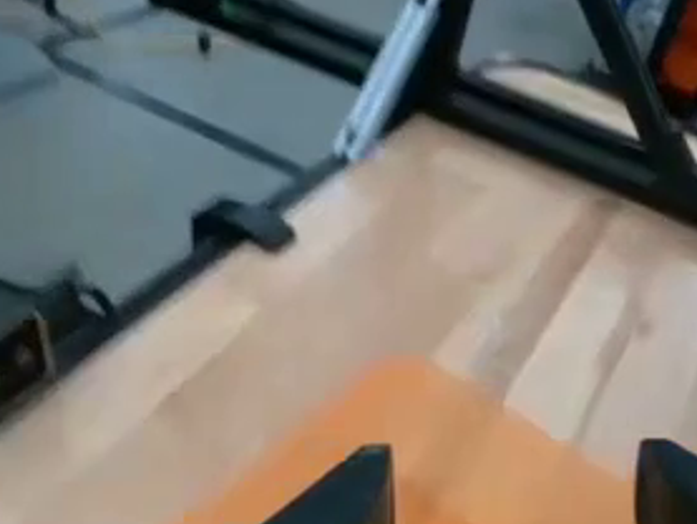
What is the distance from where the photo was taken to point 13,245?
69.93 inches

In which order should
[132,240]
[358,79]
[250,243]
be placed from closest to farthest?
[250,243]
[358,79]
[132,240]

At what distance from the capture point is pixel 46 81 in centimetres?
80.5

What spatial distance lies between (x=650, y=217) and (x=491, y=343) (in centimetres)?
22.2

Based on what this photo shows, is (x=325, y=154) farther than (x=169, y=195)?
No

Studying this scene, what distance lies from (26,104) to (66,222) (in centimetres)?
55.7

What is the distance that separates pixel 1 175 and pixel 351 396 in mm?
1783

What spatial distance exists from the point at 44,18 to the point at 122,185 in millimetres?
981

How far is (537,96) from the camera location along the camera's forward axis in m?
0.700

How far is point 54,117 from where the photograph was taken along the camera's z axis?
2232 mm

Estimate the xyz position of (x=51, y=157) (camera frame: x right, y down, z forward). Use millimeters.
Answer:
(-712, -247, 2075)

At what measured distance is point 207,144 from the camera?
2.229 m

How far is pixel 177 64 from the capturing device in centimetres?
259.1

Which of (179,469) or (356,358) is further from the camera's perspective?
(356,358)

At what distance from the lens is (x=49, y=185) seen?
1973mm

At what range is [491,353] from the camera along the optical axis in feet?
1.500

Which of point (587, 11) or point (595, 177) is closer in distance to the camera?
point (587, 11)

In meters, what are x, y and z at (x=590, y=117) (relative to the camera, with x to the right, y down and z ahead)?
(0.204, -0.121, 0.678)

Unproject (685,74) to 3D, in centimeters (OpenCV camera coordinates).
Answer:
(100.5, -55.7, 238.2)

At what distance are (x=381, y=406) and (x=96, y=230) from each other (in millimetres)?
1559

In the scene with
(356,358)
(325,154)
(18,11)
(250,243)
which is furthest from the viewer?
(18,11)

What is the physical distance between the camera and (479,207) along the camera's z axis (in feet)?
1.907

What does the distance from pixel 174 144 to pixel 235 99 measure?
1.090 ft
